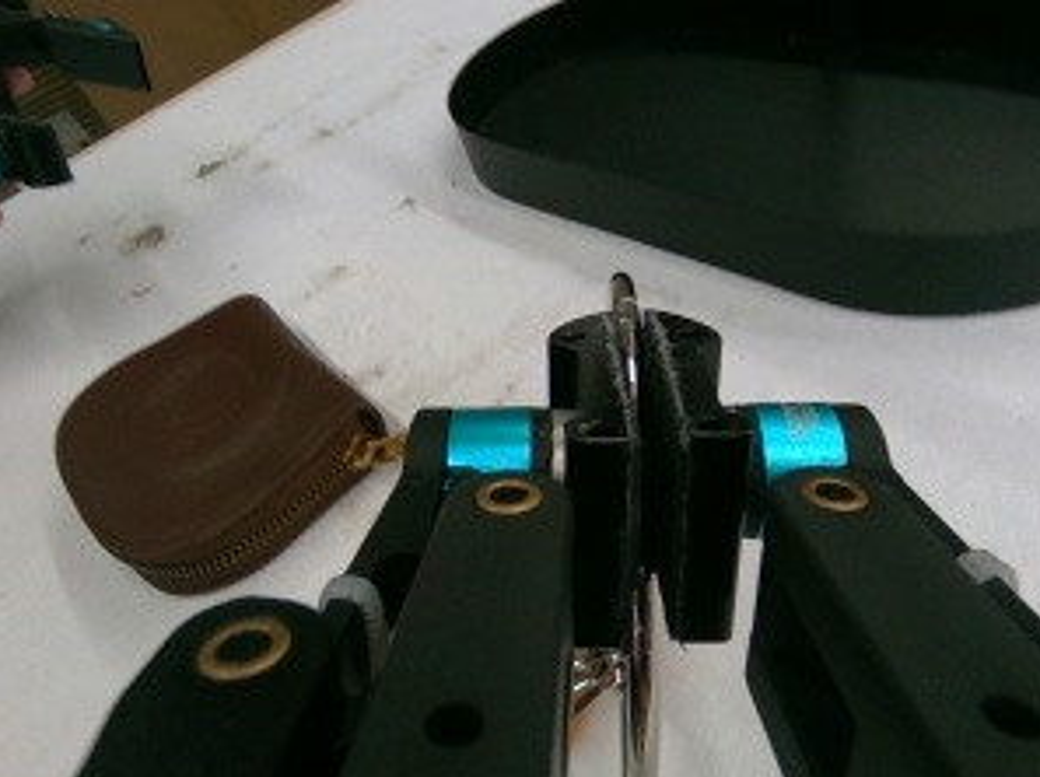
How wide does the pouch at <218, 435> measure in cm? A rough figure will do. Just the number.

8

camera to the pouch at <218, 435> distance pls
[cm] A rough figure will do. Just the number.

23

